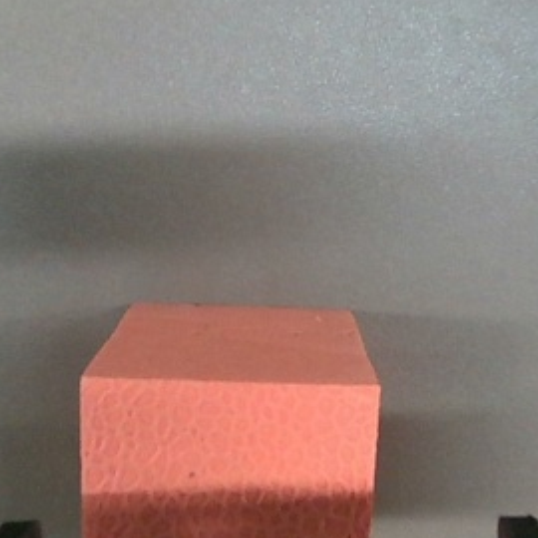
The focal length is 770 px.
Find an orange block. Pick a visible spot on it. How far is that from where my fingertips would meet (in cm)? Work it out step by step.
Where the fingertips would meet: at (272, 531), depth ~ 16.4 cm
Orange block: at (228, 417), depth ~ 15.5 cm
Ahead = object depth - fingertip depth = 15.5 - 16.4 = -0.9 cm
Right of the fingertips ~ -0.8 cm
Down from the fingertips ~ -2.6 cm
Total distance = sqrt(ahead**2 + right**2 + down**2) = sqrt((-0.9)**2 + (-0.8)**2 + (-2.6)**2) = 2.9 cm
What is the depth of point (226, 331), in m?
0.186
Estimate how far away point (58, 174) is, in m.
0.200
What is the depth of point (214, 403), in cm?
15.4
